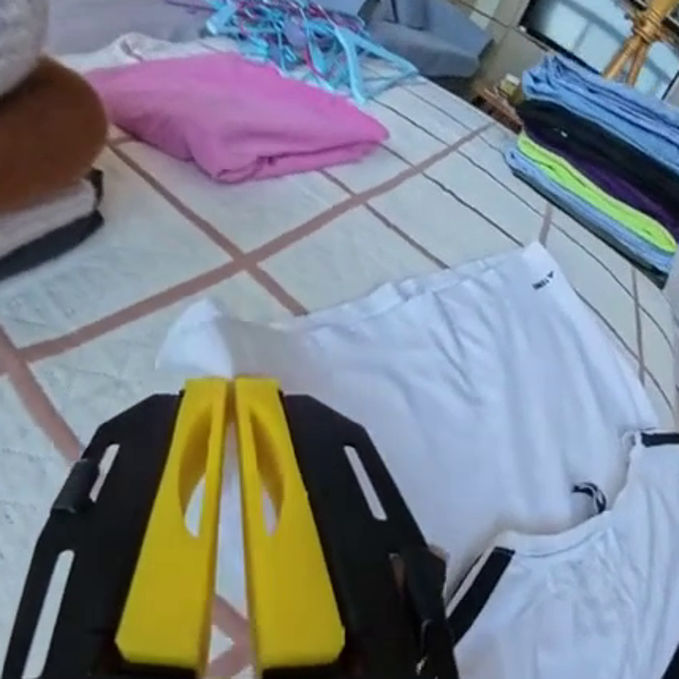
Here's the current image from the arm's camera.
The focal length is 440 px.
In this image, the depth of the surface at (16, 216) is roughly 20 cm.
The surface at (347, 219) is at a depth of 42 cm.
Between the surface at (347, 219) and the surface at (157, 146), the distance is 19 cm.
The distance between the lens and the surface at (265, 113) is 42 cm.
